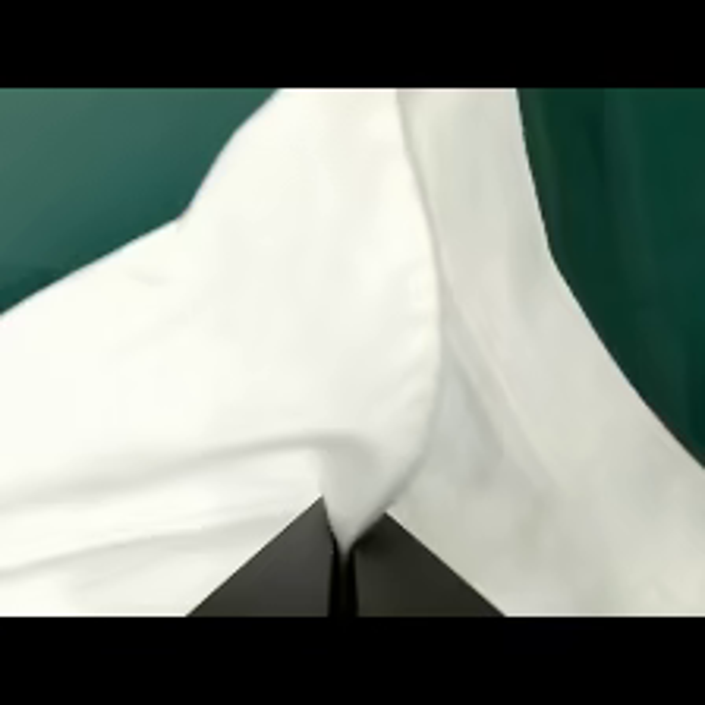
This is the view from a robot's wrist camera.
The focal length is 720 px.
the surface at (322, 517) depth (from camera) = 6 inches
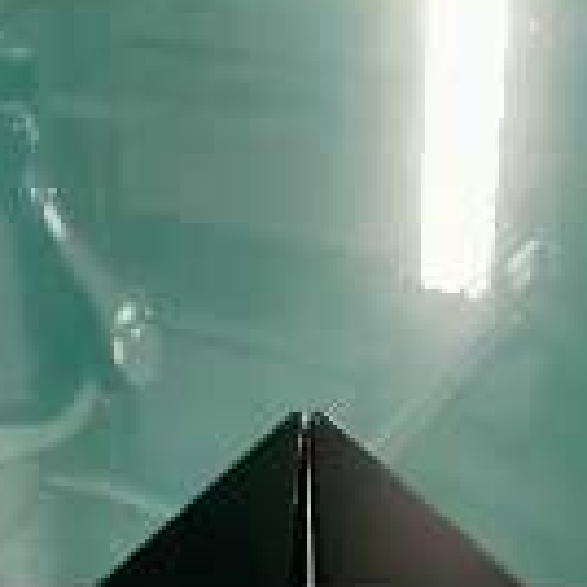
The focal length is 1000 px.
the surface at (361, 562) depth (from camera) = 4 inches
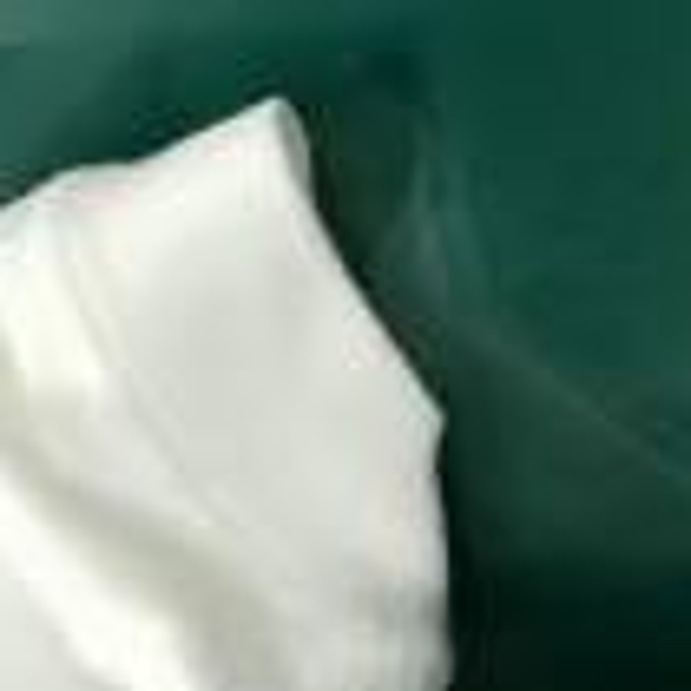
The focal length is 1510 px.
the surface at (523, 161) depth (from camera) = 6 inches
